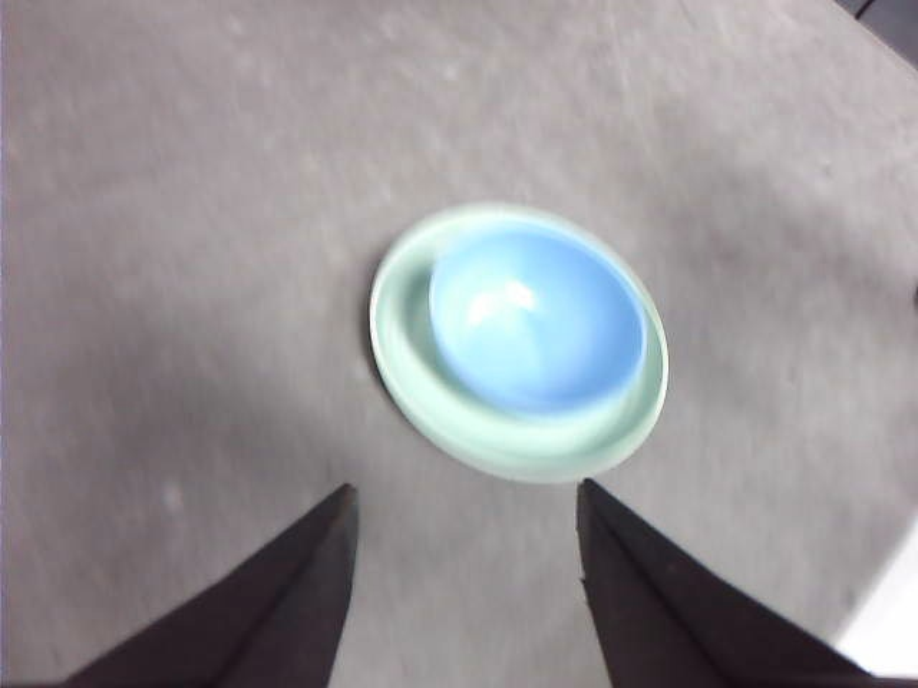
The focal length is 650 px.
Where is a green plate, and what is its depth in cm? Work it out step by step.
Position in the image: (488, 437)
Endpoints: (372, 285), (664, 402)
Apparent size = sqrt((664 - 372)^2 + (402 - 285)^2) = 315 px
True size ≈ 20.2 cm
Depth = focal length * true size / apparent size = 650 * 20.2 / 315 = 41.7 cm
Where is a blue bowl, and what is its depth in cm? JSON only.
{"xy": [534, 320], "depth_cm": 45.1}
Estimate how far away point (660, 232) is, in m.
0.533
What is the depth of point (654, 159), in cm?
57.6
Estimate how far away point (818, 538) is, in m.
0.427
